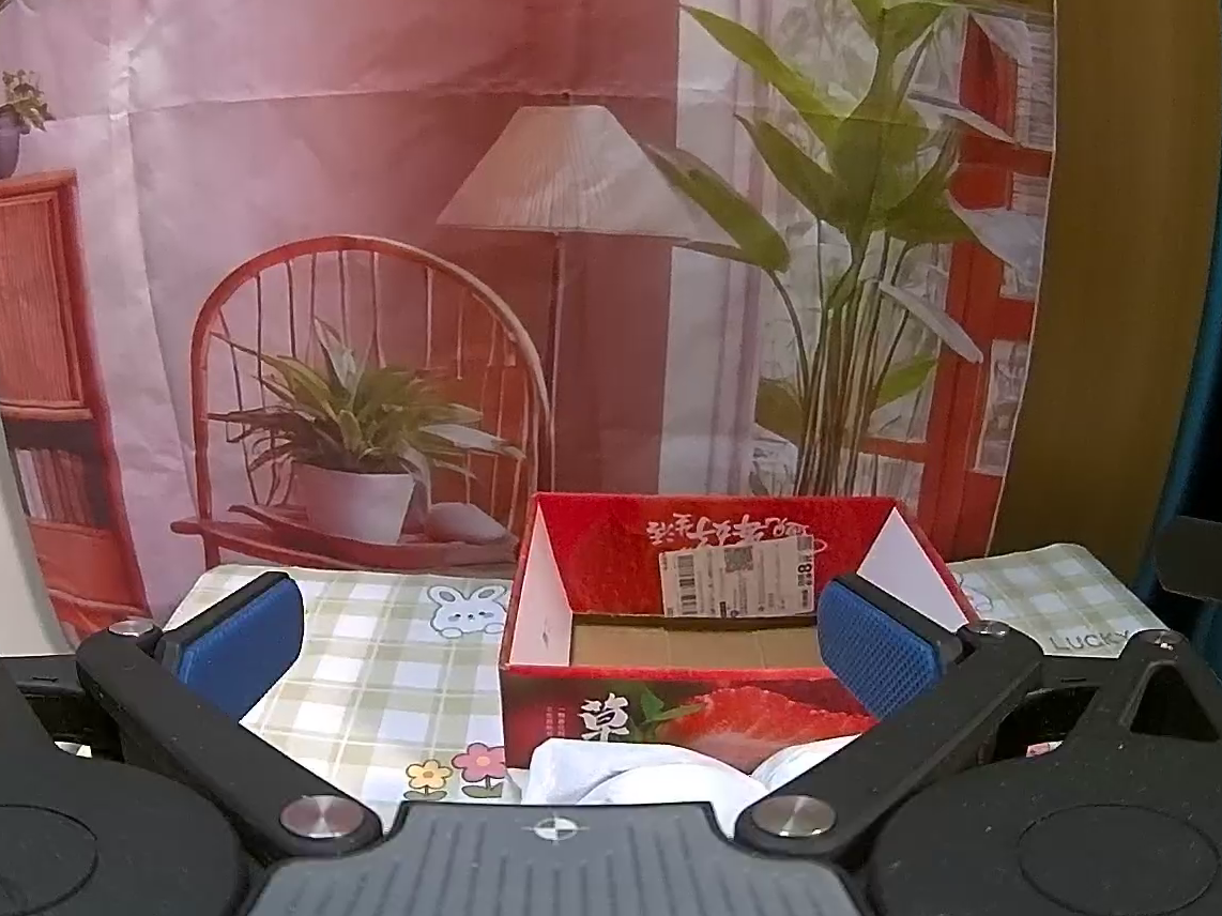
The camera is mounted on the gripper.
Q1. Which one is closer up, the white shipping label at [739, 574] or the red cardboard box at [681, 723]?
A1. the red cardboard box

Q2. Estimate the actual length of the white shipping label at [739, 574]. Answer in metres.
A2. about 0.129 m

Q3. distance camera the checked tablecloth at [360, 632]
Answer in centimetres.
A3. about 66.2 cm

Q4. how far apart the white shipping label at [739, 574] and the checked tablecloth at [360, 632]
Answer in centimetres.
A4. about 32.8 cm

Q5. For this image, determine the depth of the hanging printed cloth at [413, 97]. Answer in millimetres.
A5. about 717 mm

